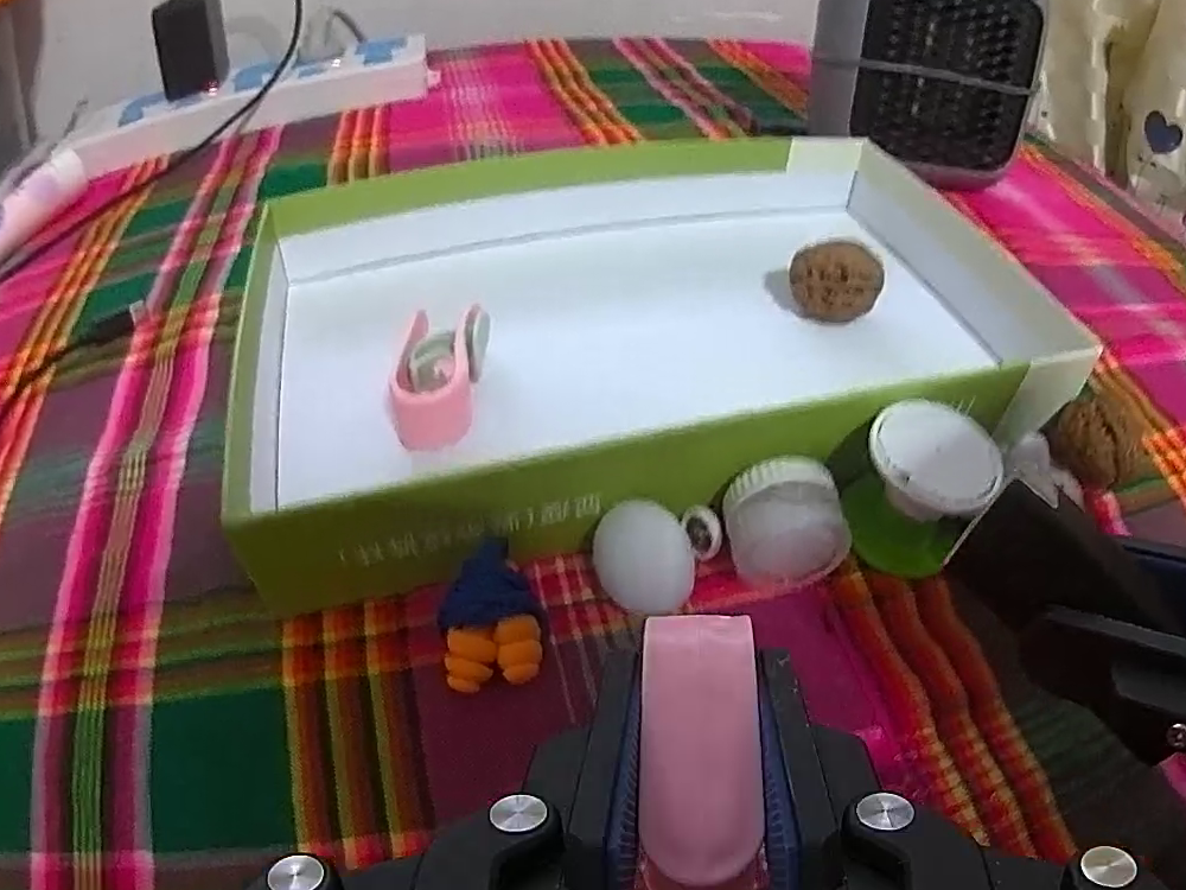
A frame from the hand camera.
Q: Scanning this image left to right, as in English, would you reach the white lid at pixel 937,457 after or before the centre?
A. before B. after
A: B.
Q: A person stands in front of the camera, facing it. Which of their hands, left or right, is farther from the small white jar at pixel 789,516?
A. right B. left
A: A.
Q: Suppose the image were accidentally flipped top-to-bottom. On which side of centre would the walnut at pixel 836,281 then be, left or right?
A. left B. right
A: B.
Q: If objects were handed over in order from the top of the image to the bottom, which of the small white jar at pixel 789,516 or the walnut at pixel 836,281 would be handed over last?
A. the walnut B. the small white jar
A: B.
Q: Of the statements the pink clip at pixel 437,380 is nearer or the grey heater at pixel 929,48 is nearer, regarding closeness to the lens, which one is an error?
A. the pink clip is nearer B. the grey heater is nearer
A: B.
Q: If the picture were rotated 270 degrees clockwise, would the small white jar at pixel 789,516 appear above or below the pink clip at pixel 437,380?
A. below B. above
A: B.
